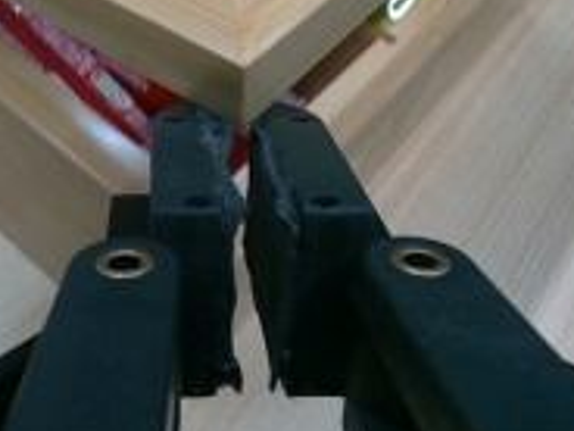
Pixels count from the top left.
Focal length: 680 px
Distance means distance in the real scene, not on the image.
A straight line from point (357,379) to point (366,379) would be 3 millimeters long.
Checking point (29,32) against point (357,379), the farther from the camera turns out to be point (29,32).
The straight-line distance between point (210,366) and point (556,335) is 170 millimeters.
Relative to the camera, point (366,379) sits at a depth of 84 millimeters.
The z-distance from the camera to point (497,182) is 254 millimeters.
The camera sees point (23,17) at a depth of 144 millimeters.
Seen from the camera, point (210,366) lies at a depth of 86 millimeters.
The depth of point (556,335) is 228 millimeters.
